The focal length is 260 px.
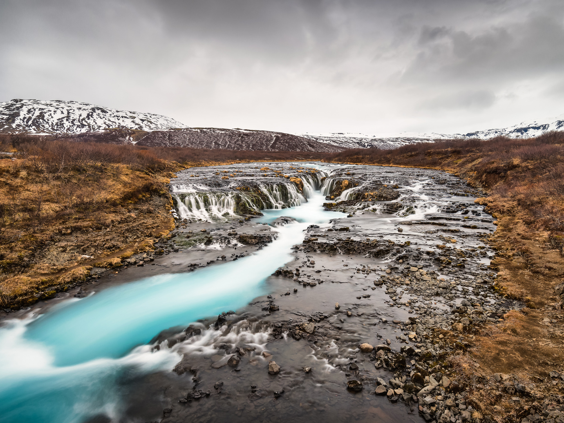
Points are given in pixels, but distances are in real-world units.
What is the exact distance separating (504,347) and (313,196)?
75.6 ft

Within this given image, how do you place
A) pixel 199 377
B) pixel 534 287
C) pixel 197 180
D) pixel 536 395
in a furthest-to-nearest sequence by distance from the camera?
pixel 197 180 > pixel 534 287 > pixel 199 377 > pixel 536 395

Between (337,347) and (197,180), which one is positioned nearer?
(337,347)

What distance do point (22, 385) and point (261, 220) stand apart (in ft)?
44.4

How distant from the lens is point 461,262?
978cm

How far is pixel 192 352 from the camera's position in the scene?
21.2 ft

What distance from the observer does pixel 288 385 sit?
5249mm

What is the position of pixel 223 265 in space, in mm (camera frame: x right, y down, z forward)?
(-2555, 2355, 11353)

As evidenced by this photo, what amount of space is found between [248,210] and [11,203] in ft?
41.3

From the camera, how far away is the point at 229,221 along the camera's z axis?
17.7 meters

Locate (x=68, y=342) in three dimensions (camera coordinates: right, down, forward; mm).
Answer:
(-5935, 3629, 7210)

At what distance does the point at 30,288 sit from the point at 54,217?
5.00m

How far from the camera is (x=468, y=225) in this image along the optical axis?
1431 centimetres

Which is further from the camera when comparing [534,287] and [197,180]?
[197,180]

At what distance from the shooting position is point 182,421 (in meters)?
4.64

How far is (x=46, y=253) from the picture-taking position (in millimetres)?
10317

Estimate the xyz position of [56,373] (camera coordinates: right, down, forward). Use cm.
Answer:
(-544, 391, 625)

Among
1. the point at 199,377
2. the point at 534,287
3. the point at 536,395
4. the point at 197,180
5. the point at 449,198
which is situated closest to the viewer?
the point at 536,395

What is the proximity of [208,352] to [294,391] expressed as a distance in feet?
7.92

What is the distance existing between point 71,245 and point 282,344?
10.4 m

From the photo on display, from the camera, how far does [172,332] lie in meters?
7.33

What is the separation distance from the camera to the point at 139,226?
14.2 m
